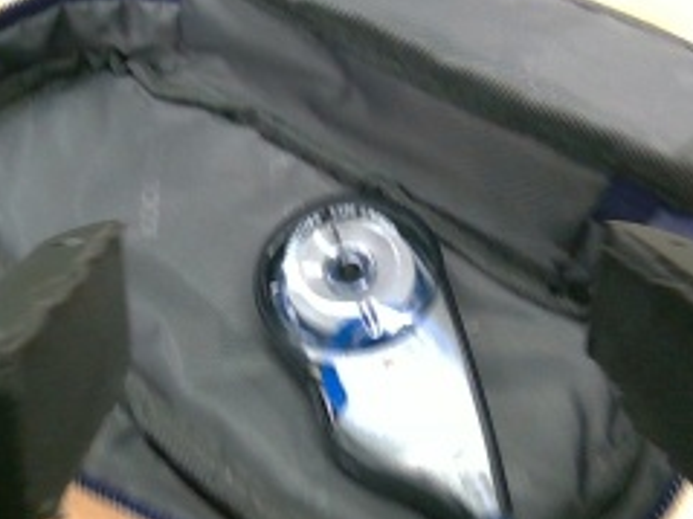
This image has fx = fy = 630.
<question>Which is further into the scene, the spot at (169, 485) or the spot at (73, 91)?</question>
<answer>The spot at (73, 91) lies farther out.</answer>
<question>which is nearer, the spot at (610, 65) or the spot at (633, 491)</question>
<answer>I'd say the spot at (633, 491).</answer>
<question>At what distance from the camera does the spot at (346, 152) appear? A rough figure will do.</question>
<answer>The camera is 193 millimeters from the spot at (346, 152).</answer>
